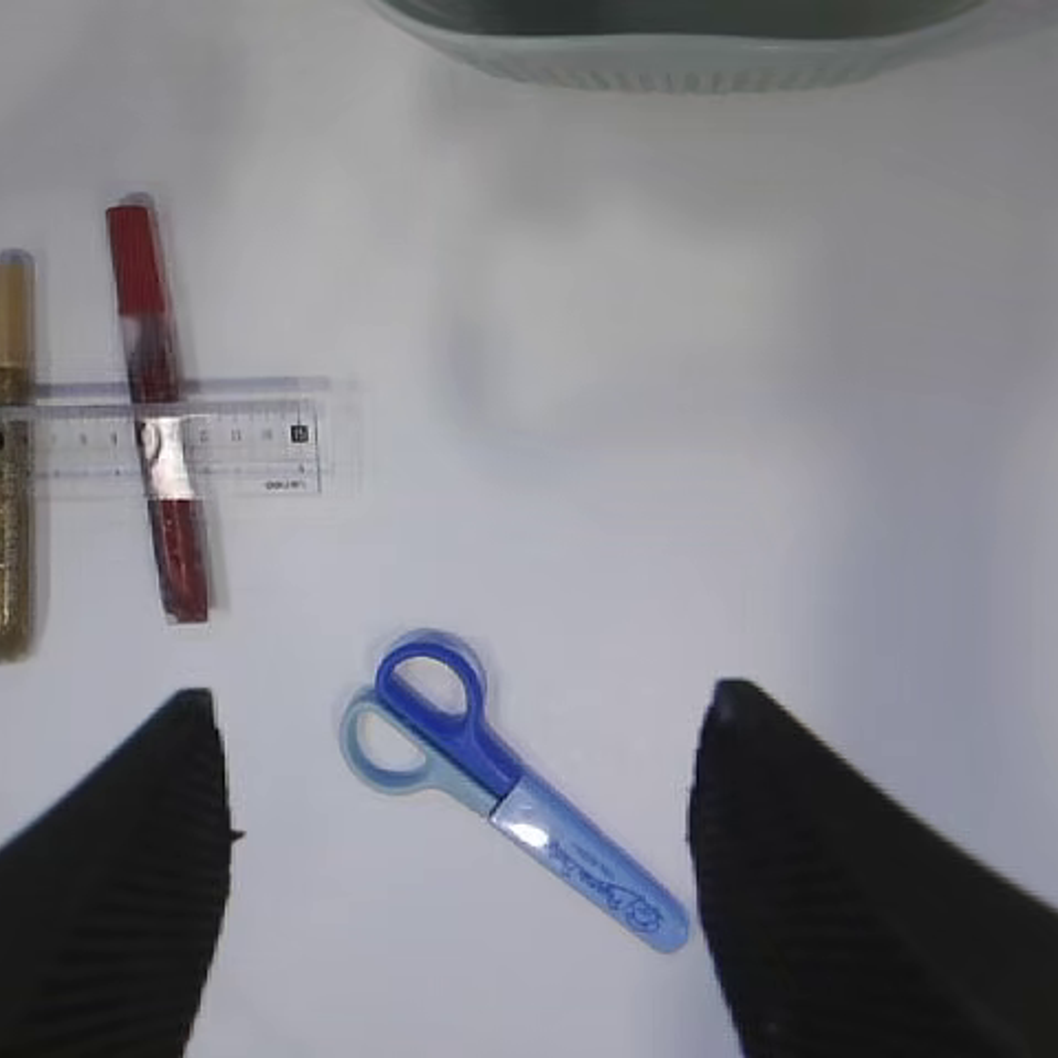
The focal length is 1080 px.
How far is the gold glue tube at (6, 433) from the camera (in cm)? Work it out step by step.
Real size ≈ 13.3 cm
Endpoints: (5, 660), (8, 252)
Size in the image = √((8 - 5)² + (660 - 252)²) = 408 px
Distance from the camera = focal length × real size / size in the image = 1080 × 13.3 / 408 = 35.2 cm
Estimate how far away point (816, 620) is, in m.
0.31
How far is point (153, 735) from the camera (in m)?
0.10
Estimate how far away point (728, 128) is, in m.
0.30
